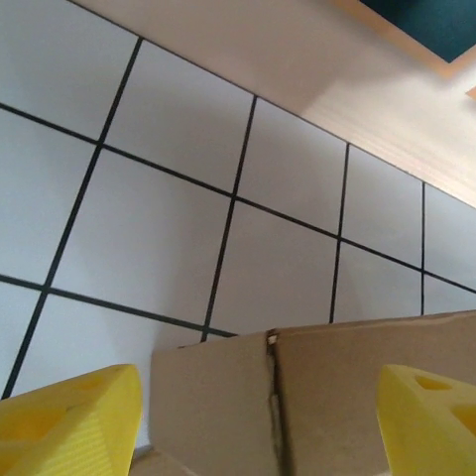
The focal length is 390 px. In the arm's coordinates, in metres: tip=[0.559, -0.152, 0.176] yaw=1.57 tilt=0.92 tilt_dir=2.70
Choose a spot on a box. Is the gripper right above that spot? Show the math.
Box: at (275, 402)
Spot straight below the gripper: (120, 379)
Offset right in the picture ~ 0.019 m
Offset up in the picture ~ -0.006 m
Picture right, in the arm's axes = (cos(yaw), sin(yaw)) = (cos(1.57), sin(1.57)) = (0.001, 1.000)
Picture up, in the arm's axes = (-sin(yaw), cos(yaw)) = (-1.000, 0.001)
Move = offset right * picture right + offset up * picture up = 0.019 * (0.001, 1.000) + (-0.006) * (-1.000, 0.001) = (0.006, 0.019) m
Goal = tip + move = (0.559, -0.152) + (0.006, 0.019) = (0.565, -0.133) m
Distance to move = sqrt(0.006**2 + 0.019**2) = 0.01992 m
Lined up (within 0.02 m)? 0.01992 < 0.02, so yes
